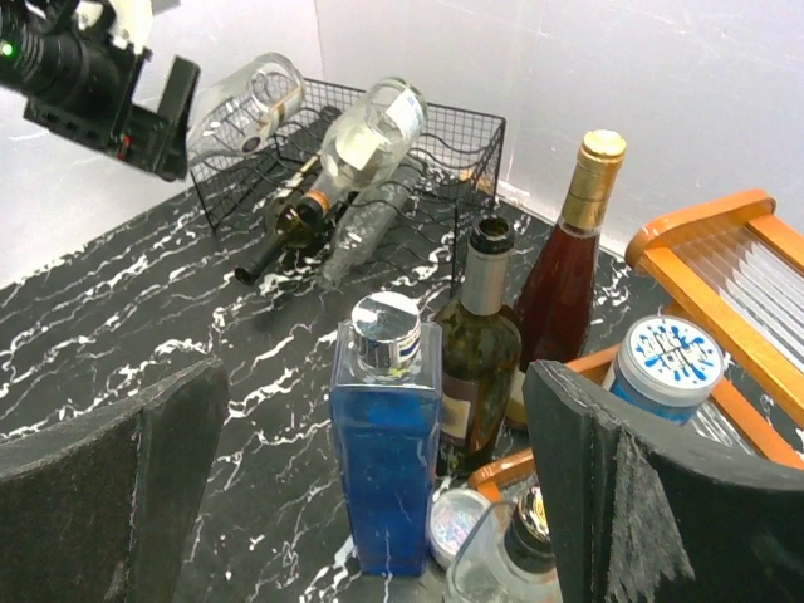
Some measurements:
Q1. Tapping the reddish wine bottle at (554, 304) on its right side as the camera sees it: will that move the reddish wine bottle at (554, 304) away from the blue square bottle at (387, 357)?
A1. no

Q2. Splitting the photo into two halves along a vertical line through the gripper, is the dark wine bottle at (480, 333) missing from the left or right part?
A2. left

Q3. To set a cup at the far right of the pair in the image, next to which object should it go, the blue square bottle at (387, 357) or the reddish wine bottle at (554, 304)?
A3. the reddish wine bottle

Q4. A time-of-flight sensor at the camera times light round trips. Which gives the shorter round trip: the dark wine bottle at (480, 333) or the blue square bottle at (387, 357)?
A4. the blue square bottle

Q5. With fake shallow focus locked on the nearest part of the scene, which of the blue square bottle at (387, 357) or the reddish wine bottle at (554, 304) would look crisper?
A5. the blue square bottle

